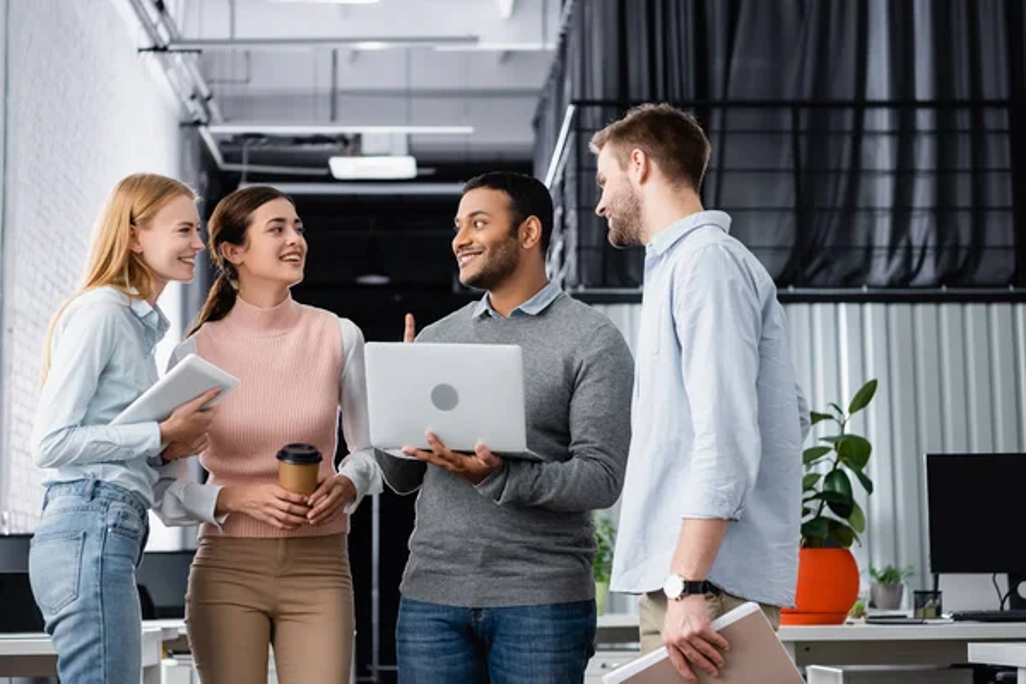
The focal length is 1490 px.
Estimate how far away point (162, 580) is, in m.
4.566
